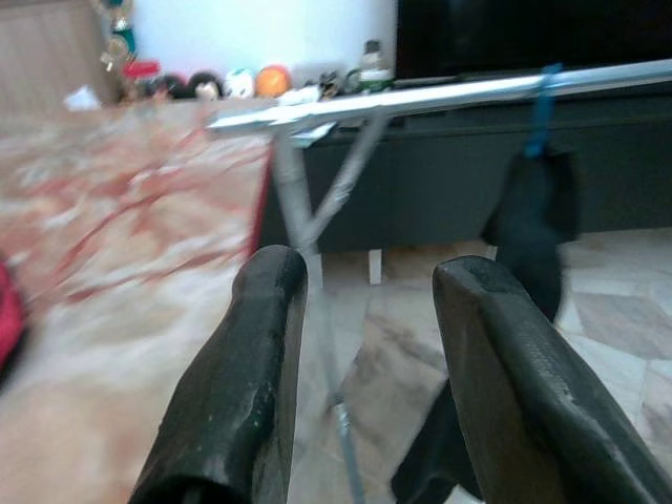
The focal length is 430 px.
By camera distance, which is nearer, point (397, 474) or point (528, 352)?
point (528, 352)

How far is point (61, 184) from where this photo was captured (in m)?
0.44

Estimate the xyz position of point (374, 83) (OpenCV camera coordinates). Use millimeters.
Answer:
(100, -510, 1294)

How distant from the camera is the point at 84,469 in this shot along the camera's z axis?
0.19m

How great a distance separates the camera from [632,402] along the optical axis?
104.8 centimetres

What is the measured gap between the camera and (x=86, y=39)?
1087 millimetres

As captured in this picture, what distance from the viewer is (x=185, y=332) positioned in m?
0.26

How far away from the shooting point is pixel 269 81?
1.25 meters

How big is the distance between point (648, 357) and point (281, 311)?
1.42 meters

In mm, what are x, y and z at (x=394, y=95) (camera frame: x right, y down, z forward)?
(47, -138, 376)

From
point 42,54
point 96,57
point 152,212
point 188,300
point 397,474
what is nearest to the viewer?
point 188,300

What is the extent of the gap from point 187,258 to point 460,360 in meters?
0.27

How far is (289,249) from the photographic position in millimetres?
105

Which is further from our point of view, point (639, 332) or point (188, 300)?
point (639, 332)

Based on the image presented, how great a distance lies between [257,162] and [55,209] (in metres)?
0.20

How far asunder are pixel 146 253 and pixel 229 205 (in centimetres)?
9.0

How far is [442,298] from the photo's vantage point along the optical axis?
100 mm

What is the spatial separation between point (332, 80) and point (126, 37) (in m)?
0.60

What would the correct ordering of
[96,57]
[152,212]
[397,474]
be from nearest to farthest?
[152,212] → [397,474] → [96,57]

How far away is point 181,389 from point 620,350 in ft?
4.64

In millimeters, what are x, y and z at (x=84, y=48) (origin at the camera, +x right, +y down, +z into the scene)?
(-656, -516, 1078)

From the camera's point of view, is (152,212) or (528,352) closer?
(528,352)

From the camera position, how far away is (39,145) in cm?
54.2
